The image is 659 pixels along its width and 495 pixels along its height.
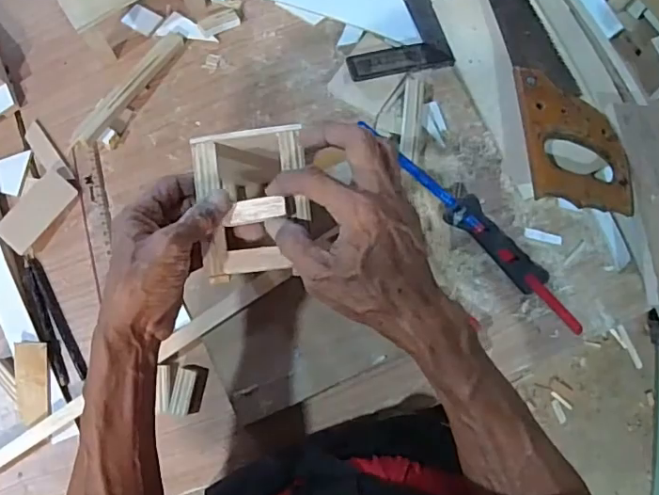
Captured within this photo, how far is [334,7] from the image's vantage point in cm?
59.0

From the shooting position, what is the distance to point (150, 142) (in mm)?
568

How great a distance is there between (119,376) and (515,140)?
1.481 feet

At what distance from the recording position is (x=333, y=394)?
0.537 metres

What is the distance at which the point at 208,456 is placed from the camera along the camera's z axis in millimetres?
526

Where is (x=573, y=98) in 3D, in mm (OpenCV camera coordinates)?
(258, -159, 554)

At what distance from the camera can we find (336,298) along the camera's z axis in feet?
1.211

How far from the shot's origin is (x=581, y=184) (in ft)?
1.735

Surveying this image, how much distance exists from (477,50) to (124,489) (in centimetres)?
53.7

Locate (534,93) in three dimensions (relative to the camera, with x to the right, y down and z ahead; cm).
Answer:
(21.2, -15.8, 54.8)

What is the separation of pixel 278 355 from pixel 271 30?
343 millimetres

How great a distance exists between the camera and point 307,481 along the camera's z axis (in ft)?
1.314

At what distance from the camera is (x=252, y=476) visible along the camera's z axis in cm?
44.5

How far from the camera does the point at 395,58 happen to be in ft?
1.908

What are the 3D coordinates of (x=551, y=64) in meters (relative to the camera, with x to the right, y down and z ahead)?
(0.241, -0.197, 0.562)
